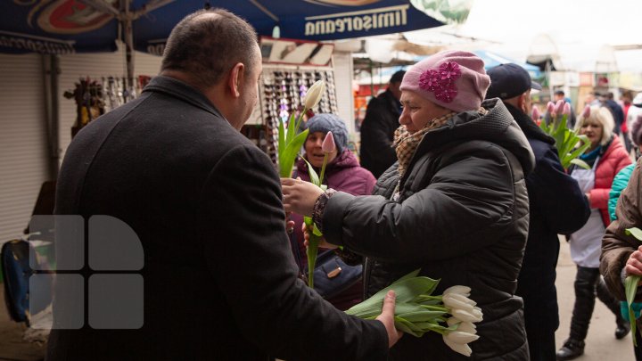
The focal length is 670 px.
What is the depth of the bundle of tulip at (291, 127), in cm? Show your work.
Edges: (318, 80), (281, 177)
Real size ≈ 38.6 cm
Size in the image = √((318 − 281)² + (177 − 80)²) = 104 px
Depth = focal length × real size ÷ size in the image = 670 × 38.6 ÷ 104 = 248.7 cm
